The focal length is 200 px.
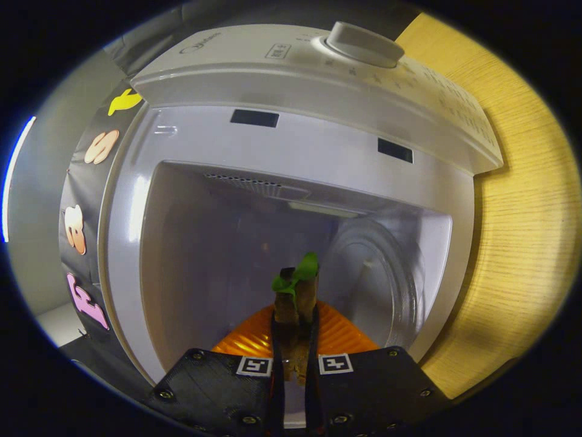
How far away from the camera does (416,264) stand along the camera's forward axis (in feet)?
0.387

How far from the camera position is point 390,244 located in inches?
5.76

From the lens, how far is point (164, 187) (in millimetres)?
91

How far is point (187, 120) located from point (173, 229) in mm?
74

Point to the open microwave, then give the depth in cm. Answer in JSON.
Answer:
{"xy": [290, 158], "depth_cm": 8.9}

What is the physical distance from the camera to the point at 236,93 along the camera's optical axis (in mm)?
77

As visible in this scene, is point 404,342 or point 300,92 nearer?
point 300,92

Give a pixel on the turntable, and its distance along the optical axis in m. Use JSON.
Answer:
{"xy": [381, 285], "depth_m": 0.146}

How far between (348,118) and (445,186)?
79 millimetres

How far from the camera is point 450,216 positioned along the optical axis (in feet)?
0.322

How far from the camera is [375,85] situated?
0.222 feet

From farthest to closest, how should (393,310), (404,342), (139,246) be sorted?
(393,310) → (404,342) → (139,246)

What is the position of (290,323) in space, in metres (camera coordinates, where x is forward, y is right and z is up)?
(0.098, -0.001, -0.069)

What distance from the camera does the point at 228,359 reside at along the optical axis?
55 millimetres

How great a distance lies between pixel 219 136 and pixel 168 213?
0.058 metres

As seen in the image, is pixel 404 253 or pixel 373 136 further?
pixel 404 253

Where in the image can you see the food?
(296,297)

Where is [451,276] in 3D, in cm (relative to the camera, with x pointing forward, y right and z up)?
(9.7, 10.9, -4.4)

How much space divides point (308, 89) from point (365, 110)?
0.031 metres

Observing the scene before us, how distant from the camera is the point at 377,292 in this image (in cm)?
14.8
